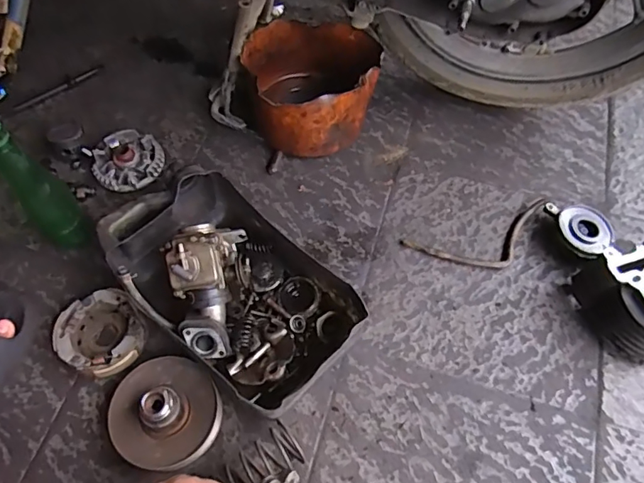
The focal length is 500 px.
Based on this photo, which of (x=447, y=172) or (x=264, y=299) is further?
(x=447, y=172)

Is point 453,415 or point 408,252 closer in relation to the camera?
point 453,415

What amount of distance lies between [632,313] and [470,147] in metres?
0.322

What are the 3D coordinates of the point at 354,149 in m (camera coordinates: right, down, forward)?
(0.048, -0.141, 0.764)

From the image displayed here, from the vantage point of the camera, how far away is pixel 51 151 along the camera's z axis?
75.0 cm

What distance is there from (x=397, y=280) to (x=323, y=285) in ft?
0.334

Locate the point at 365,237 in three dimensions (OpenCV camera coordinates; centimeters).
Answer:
(6.0, -0.5, 69.1)

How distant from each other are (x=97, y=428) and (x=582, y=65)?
0.778m

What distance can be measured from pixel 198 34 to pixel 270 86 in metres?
0.213

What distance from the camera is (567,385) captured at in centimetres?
59.6

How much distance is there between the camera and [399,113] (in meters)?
0.802

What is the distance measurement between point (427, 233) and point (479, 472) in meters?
0.305

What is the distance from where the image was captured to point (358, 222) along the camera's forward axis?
2.310 ft

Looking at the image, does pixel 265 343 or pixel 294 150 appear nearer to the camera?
pixel 265 343

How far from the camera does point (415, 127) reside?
2.580ft

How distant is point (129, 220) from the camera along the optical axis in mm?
616

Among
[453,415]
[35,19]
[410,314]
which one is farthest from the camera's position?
[35,19]

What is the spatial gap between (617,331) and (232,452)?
0.471m

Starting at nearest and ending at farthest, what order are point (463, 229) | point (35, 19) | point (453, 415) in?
1. point (453, 415)
2. point (463, 229)
3. point (35, 19)

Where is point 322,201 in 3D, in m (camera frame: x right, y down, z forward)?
(0.000, -0.057, 0.720)

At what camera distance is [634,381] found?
600 millimetres

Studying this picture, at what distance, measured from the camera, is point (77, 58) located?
0.915m

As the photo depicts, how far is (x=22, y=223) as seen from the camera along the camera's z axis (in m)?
0.700
